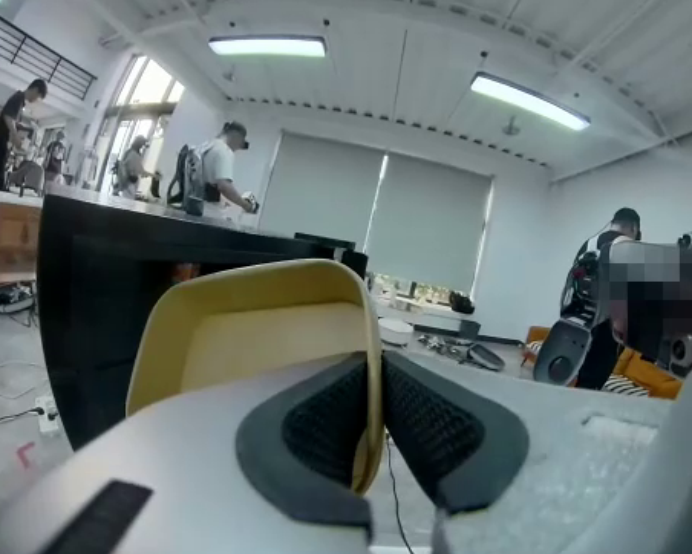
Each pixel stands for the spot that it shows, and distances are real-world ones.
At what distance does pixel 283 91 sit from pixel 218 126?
1.34 m

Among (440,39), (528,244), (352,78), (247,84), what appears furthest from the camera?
(528,244)

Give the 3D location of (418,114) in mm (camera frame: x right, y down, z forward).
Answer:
(929, -2150, 2484)

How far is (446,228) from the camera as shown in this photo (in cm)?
335.1

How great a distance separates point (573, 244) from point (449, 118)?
2.62 m

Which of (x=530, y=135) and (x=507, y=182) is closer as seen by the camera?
(x=530, y=135)

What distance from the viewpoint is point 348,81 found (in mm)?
2161

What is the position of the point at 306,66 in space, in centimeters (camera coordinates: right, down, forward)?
(-53.5, -237.1, 200.4)

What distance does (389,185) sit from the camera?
3339mm

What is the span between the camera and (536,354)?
2.14m

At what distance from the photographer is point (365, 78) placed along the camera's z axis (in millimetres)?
2045

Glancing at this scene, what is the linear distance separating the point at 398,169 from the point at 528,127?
6.447ft

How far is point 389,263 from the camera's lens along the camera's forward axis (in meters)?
3.56

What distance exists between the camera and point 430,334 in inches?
128.86

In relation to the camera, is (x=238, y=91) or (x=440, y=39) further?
(x=238, y=91)

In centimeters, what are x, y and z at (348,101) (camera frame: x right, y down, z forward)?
(-3.1, -236.7, 260.4)

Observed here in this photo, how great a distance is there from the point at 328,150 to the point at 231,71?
182.4 cm

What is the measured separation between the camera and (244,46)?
1387 mm

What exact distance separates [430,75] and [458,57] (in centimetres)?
40.3

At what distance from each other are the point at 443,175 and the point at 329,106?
80.97 inches

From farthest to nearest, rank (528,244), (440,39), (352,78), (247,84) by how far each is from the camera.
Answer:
1. (528,244)
2. (247,84)
3. (352,78)
4. (440,39)

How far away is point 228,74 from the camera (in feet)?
6.08

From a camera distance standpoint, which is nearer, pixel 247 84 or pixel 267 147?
pixel 247 84
